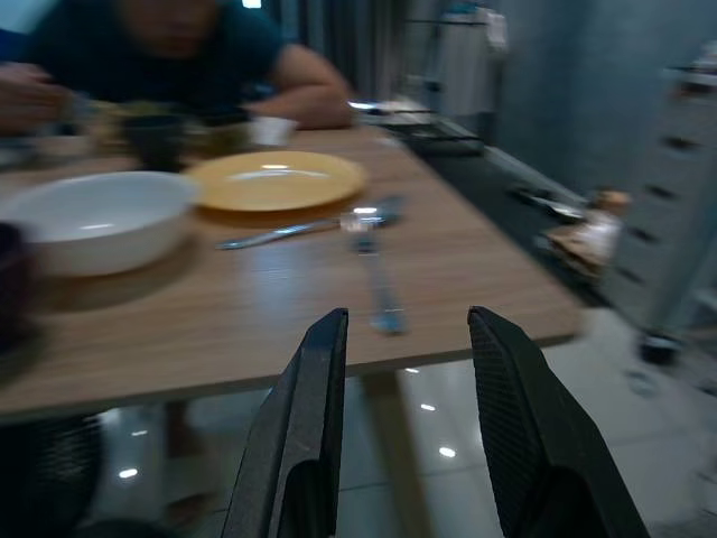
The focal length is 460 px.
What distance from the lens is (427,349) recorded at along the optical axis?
0.335m

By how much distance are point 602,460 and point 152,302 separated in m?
0.380

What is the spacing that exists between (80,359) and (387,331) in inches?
8.84

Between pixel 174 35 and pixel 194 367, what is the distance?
0.712 meters

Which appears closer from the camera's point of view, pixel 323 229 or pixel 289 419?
pixel 289 419

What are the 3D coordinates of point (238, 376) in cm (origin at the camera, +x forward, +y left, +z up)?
(31.5, 8.1, -7.9)

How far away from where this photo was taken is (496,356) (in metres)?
0.087

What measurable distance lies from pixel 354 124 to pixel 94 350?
2.296ft

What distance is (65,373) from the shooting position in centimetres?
31.7

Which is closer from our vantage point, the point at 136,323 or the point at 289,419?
the point at 289,419

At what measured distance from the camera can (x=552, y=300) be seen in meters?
0.395

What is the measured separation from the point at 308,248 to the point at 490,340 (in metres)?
0.384

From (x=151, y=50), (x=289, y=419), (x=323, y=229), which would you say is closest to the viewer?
(x=289, y=419)

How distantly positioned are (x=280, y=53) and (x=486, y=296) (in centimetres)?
68.1

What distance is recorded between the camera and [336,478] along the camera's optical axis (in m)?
0.077

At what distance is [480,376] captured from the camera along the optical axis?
99 mm

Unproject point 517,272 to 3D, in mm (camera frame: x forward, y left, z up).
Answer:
(433, -154, -10)

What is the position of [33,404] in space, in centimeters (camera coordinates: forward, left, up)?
(29.4, 20.8, -9.2)

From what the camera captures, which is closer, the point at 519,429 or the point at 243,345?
the point at 519,429

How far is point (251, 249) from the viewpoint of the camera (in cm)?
46.5

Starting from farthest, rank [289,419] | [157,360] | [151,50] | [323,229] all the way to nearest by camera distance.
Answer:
[151,50] > [323,229] > [157,360] > [289,419]

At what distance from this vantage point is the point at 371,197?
590 millimetres

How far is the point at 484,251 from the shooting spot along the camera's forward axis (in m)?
0.469
